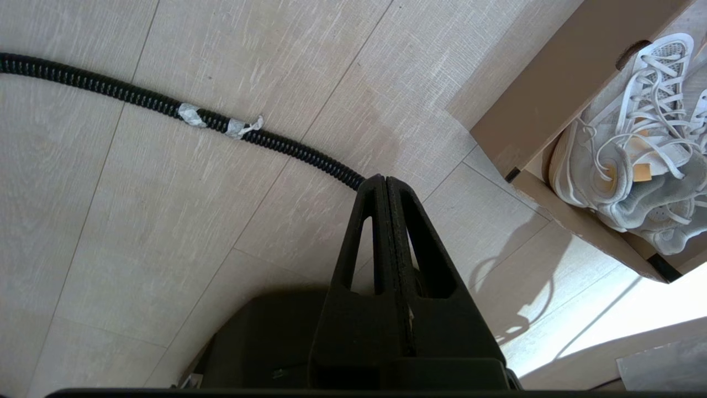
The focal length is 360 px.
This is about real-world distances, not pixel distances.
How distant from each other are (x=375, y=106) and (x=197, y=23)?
0.222m

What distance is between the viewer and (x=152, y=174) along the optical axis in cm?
49.7

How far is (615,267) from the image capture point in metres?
0.602

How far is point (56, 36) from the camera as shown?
40.5cm

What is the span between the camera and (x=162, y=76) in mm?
429

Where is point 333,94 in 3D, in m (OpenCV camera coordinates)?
(-0.021, -0.127, 0.447)

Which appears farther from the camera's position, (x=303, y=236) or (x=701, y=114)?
(x=303, y=236)

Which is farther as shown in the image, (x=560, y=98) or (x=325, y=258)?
(x=325, y=258)

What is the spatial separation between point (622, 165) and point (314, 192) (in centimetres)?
36.8

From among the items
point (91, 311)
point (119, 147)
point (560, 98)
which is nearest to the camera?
point (560, 98)

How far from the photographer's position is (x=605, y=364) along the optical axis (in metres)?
0.753

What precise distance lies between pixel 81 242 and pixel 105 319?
0.182 meters

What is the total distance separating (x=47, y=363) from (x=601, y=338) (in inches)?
43.65

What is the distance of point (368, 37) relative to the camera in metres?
0.413

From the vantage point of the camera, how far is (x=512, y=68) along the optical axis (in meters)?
0.434

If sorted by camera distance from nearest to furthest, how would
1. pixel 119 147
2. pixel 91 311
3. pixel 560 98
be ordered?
pixel 560 98, pixel 119 147, pixel 91 311

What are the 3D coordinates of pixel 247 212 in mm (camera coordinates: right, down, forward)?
(-152, 22, 534)

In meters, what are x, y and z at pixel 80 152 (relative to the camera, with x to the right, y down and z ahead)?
(-0.356, -0.059, 0.478)

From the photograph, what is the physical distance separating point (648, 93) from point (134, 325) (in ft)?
2.779

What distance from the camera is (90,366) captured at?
0.730 m

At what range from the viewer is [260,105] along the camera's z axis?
451 millimetres

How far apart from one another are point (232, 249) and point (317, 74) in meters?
0.304

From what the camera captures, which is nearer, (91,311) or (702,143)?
(702,143)
